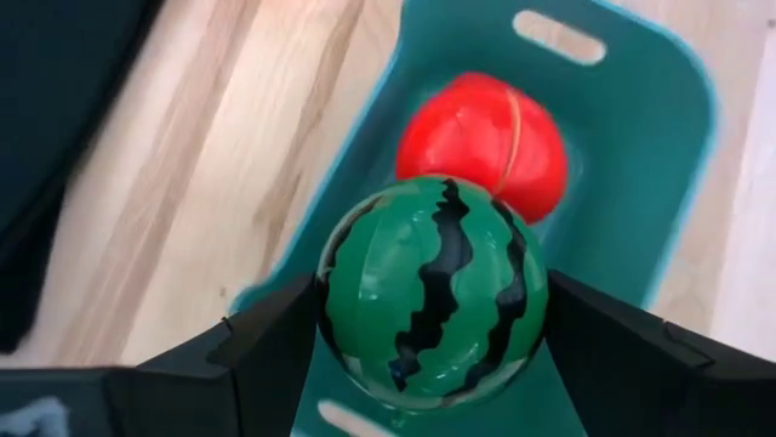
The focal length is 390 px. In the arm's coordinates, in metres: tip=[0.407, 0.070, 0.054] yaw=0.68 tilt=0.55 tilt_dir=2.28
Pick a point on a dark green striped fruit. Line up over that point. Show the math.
Dark green striped fruit: pixel (431, 291)
Spot straight below the gripper: (427, 286)
Gap right in the image ≈ -0.002 m
Gap up in the image ≈ -0.002 m
Image right, in the arm's axes = (cos(yaw), sin(yaw)) = (cos(0.68), sin(0.68)) = (0.778, 0.629)
Image up, in the arm's axes = (-sin(yaw), cos(yaw)) = (-0.629, 0.778)
Move = gap right * image right + gap up * image up = -0.002 * (0.778, 0.629) + (-0.002) * (-0.629, 0.778) = (0.000, -0.003) m
Goal = tip + move = (0.407, 0.070) + (0.000, -0.003) = (0.407, 0.067) m
Length of the move = sqrt(0.000^2 + (-0.003)^2) = 0.003 m
Lined up before the move (within 0.02 m)? 0.003 < 0.02, so yes
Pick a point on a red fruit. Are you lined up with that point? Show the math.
Red fruit: pixel (485, 134)
Spot straight below the gripper: (427, 286)
Gap right in the image ≈ 0.019 m
Gap up in the image ≈ 0.045 m
Image right, in the arm's axes = (cos(yaw), sin(yaw)) = (cos(0.68), sin(0.68)) = (0.778, 0.629)
Image up, in the arm's axes = (-sin(yaw), cos(yaw)) = (-0.629, 0.778)
Move = gap right * image right + gap up * image up = 0.019 * (0.778, 0.629) + 0.045 * (-0.629, 0.778) = (-0.014, 0.047) m
Goal = tip + move = (0.407, 0.070) + (-0.014, 0.047) = (0.393, 0.117) m
Length of the move = sqrt((-0.014)^2 + 0.047^2) = 0.049 m
Lined up (within 0.02 m)? 0.049 >= 0.02, so no
